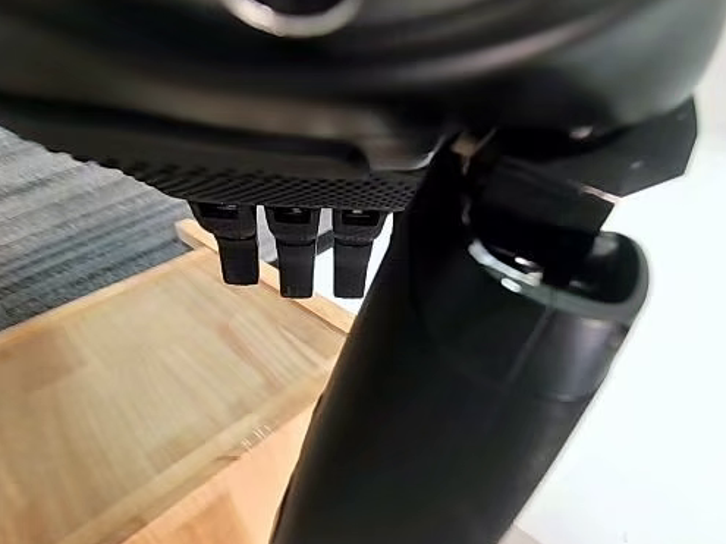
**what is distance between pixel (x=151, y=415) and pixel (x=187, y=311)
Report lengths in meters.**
0.14 metres

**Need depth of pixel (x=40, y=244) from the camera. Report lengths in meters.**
0.57 metres

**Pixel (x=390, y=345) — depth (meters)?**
0.06 metres

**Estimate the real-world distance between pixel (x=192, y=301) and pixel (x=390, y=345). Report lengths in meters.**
0.48 metres

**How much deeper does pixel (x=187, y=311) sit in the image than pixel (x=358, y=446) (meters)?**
0.42 metres

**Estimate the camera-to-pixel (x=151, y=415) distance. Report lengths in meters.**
0.37 metres

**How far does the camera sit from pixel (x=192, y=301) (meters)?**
0.50 metres

